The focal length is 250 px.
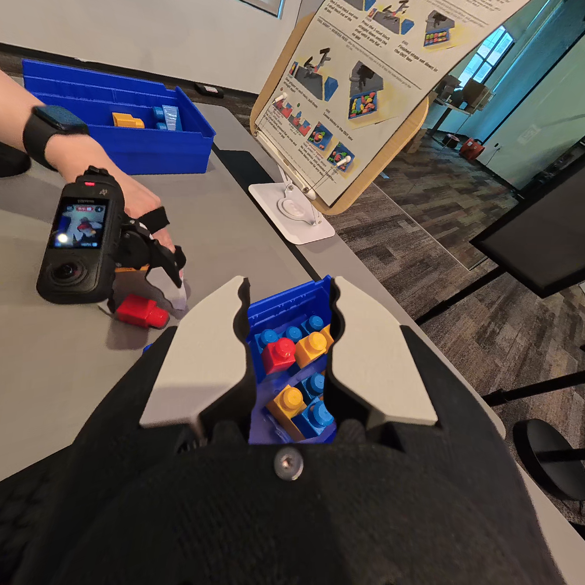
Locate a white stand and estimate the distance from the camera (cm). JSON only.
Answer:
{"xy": [294, 218], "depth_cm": 62.8}

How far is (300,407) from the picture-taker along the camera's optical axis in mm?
330

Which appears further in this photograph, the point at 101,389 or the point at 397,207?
the point at 397,207

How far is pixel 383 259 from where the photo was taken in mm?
2005

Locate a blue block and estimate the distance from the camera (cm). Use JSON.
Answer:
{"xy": [168, 118], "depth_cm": 60.4}

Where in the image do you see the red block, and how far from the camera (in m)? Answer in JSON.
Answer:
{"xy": [142, 311], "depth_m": 0.338}

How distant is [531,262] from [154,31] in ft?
10.687

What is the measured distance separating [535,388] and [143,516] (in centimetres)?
91.4

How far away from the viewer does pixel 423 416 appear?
6.3 cm

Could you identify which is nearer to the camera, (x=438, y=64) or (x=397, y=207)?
(x=438, y=64)

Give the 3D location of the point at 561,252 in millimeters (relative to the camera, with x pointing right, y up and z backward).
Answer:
(676, 100, -617)

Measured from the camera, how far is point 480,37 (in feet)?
1.123

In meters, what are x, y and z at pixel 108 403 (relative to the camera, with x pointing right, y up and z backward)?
(-0.049, -0.030, -0.065)

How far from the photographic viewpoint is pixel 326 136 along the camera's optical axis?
0.453 m

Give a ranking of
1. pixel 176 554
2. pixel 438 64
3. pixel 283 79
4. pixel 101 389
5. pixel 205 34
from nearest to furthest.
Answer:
pixel 176 554
pixel 101 389
pixel 438 64
pixel 283 79
pixel 205 34

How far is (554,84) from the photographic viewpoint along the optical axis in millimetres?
4453

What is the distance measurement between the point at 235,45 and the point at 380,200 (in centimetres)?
222.2

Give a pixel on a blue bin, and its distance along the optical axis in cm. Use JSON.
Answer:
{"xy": [285, 300], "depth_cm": 37.2}

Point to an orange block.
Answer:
(126, 120)

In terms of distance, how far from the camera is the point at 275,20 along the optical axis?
8.554 feet

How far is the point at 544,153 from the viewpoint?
4.703 m

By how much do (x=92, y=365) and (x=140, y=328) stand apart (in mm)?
69
